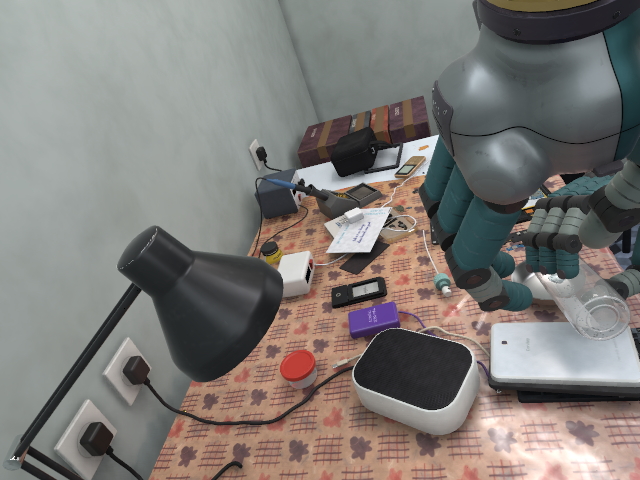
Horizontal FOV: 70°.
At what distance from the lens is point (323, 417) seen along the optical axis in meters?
0.738

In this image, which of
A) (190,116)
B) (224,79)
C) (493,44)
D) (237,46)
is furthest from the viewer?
(237,46)

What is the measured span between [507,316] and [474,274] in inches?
19.59

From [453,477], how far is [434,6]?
208.6 cm

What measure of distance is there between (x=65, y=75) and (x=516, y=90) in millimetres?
799

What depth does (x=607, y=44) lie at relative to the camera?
0.736 ft

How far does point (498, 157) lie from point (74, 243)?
696 mm

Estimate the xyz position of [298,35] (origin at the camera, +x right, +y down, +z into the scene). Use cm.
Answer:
(-10.6, -100.7, 226.5)

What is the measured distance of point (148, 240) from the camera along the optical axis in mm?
394

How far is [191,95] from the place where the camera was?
1210 mm

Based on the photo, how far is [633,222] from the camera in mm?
388

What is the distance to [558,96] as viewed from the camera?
0.782ft

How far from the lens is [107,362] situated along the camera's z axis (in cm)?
76.4

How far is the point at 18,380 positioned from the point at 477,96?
661 millimetres

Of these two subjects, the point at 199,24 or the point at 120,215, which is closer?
the point at 120,215

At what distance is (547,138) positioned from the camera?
0.835 ft

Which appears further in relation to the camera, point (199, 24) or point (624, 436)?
point (199, 24)

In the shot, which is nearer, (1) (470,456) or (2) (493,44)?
(2) (493,44)

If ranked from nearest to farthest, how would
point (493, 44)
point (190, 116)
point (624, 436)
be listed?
point (493, 44)
point (624, 436)
point (190, 116)

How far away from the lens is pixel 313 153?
1855mm

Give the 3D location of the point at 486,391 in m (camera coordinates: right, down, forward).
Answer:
(0.248, 0.225, 0.684)

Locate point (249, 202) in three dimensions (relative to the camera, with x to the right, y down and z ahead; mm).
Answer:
(-219, -117, 1431)

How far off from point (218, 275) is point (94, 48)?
70.2 centimetres
